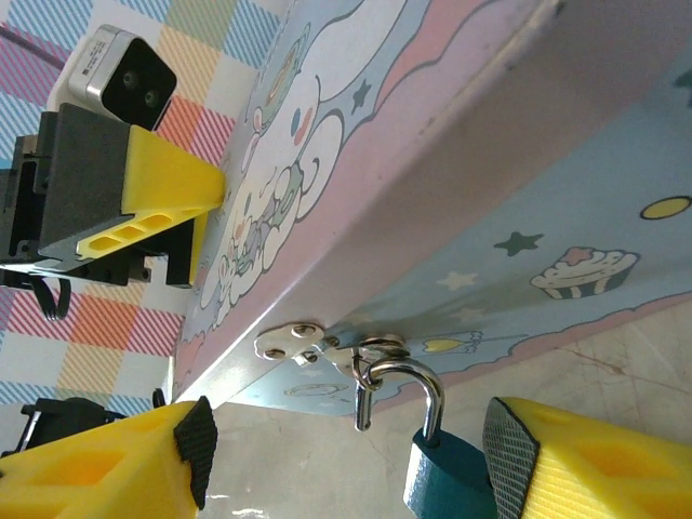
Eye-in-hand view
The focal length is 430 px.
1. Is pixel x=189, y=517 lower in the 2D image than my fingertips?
Yes.
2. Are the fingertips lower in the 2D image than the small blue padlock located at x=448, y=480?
No.
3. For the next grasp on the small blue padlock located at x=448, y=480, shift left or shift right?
Right, no doubt.
